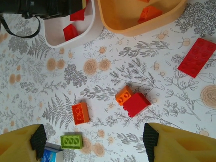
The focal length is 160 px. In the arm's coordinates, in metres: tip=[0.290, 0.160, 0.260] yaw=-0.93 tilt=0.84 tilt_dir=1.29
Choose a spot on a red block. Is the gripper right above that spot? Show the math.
Red block: at (136, 103)
Spot straight below the gripper: (165, 109)
Gap right in the image ≈ -0.045 m
Gap up in the image ≈ 0.012 m
Image right, in the arm's axes = (cos(yaw), sin(yaw)) = (cos(-0.93), sin(-0.93)) = (0.598, -0.802)
Image up, in the arm's axes = (-sin(yaw), cos(yaw)) = (0.802, 0.598)
Move = gap right * image right + gap up * image up = -0.045 * (0.598, -0.802) + 0.012 * (0.802, 0.598) = (-0.017, 0.043) m
New position = tip + move = (0.290, 0.160) + (-0.017, 0.043) = (0.273, 0.203) m
Length of the move = sqrt((-0.017)^2 + 0.043^2) = 0.046 m
Lined up (within 0.02 m)? 0.046 >= 0.02, so no
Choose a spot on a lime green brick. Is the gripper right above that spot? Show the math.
Lime green brick: at (71, 141)
Spot straight below the gripper: (165, 109)
Gap right in the image ≈ -0.226 m
Gap up in the image ≈ -0.081 m
Image right, in the arm's axes = (cos(yaw), sin(yaw)) = (cos(-0.93), sin(-0.93)) = (0.598, -0.802)
Image up, in the arm's axes = (-sin(yaw), cos(yaw)) = (0.802, 0.598)
Move = gap right * image right + gap up * image up = -0.226 * (0.598, -0.802) + (-0.081) * (0.802, 0.598) = (-0.200, 0.133) m
New position = tip + move = (0.290, 0.160) + (-0.200, 0.133) = (0.090, 0.293) m
Length of the move = sqrt((-0.200)^2 + 0.133^2) = 0.240 m
Lined up (within 0.02 m)? 0.240 >= 0.02, so no
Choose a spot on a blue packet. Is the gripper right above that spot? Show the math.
Blue packet: at (49, 157)
Spot straight below the gripper: (165, 109)
Gap right in the image ≈ -0.286 m
Gap up in the image ≈ -0.124 m
Image right, in the arm's axes = (cos(yaw), sin(yaw)) = (cos(-0.93), sin(-0.93)) = (0.598, -0.802)
Image up, in the arm's axes = (-sin(yaw), cos(yaw)) = (0.802, 0.598)
Move = gap right * image right + gap up * image up = -0.286 * (0.598, -0.802) + (-0.124) * (0.802, 0.598) = (-0.270, 0.155) m
New position = tip + move = (0.290, 0.160) + (-0.270, 0.155) = (0.020, 0.315) m
Length of the move = sqrt((-0.270)^2 + 0.155^2) = 0.311 m
Lined up (within 0.02 m)? 0.311 >= 0.02, so no
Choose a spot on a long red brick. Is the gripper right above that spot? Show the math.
Long red brick: at (198, 57)
Spot straight below the gripper: (165, 109)
Gap right in the image ≈ 0.063 m
Gap up in the image ≈ 0.088 m
Image right, in the arm's axes = (cos(yaw), sin(yaw)) = (cos(-0.93), sin(-0.93)) = (0.598, -0.802)
Image up, in the arm's axes = (-sin(yaw), cos(yaw)) = (0.802, 0.598)
Move = gap right * image right + gap up * image up = 0.063 * (0.598, -0.802) + 0.088 * (0.802, 0.598) = (0.108, 0.002) m
New position = tip + move = (0.290, 0.160) + (0.108, 0.002) = (0.398, 0.162) m
Length of the move = sqrt(0.108^2 + 0.002^2) = 0.108 m
Lined up (within 0.02 m)? 0.108 >= 0.02, so no
